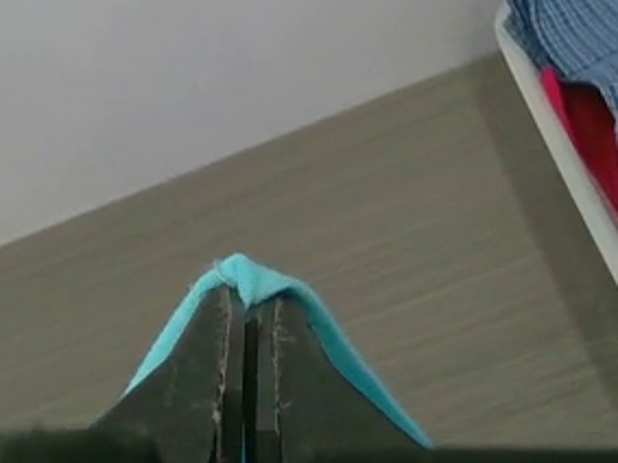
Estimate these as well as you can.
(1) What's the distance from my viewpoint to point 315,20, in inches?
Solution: About 25.9 inches.
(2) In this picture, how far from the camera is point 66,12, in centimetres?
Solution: About 60.6 centimetres.
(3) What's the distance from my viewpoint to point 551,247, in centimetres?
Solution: About 62.0 centimetres.
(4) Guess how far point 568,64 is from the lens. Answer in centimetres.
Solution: About 52.9 centimetres.
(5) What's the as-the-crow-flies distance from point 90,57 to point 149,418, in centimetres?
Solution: About 59.5 centimetres.
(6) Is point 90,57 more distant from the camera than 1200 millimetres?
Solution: No.
